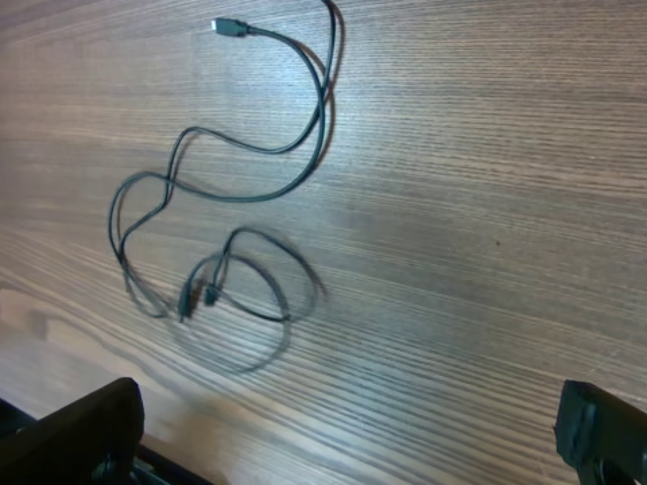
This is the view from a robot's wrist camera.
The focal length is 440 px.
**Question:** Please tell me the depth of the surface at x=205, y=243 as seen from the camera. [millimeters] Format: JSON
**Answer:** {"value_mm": 418}

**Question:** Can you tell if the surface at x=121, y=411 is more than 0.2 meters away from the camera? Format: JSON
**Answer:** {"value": false}

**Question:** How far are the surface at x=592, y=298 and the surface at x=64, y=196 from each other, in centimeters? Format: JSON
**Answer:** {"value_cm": 54.6}

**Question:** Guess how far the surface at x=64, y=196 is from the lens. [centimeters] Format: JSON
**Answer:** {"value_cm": 52.8}

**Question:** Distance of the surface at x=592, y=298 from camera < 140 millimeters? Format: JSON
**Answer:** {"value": false}

